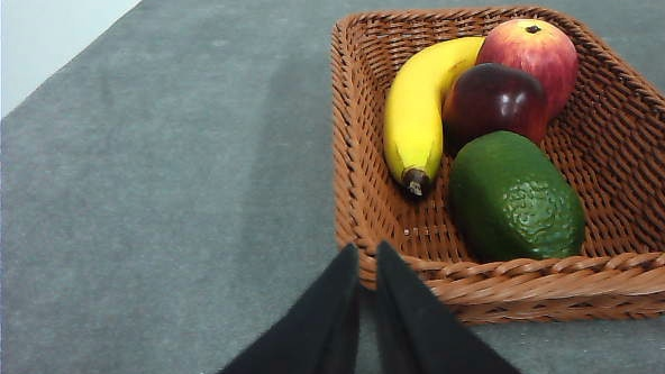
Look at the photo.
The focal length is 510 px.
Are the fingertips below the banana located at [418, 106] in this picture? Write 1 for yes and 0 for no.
1
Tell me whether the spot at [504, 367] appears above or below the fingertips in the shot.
below
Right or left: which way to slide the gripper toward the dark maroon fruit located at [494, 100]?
right
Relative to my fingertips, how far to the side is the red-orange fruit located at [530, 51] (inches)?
4 in to the right
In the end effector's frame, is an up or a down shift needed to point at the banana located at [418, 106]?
down
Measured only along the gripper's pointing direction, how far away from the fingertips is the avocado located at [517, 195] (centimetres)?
approximately 10 cm
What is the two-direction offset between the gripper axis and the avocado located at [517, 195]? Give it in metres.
0.07 m to the right, then 0.04 m down
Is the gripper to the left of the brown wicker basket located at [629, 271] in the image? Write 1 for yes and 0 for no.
1
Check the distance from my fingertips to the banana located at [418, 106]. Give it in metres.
approximately 0.20 m
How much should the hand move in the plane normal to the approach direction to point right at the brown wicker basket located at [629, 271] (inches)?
4 in to the right, then 2 in down
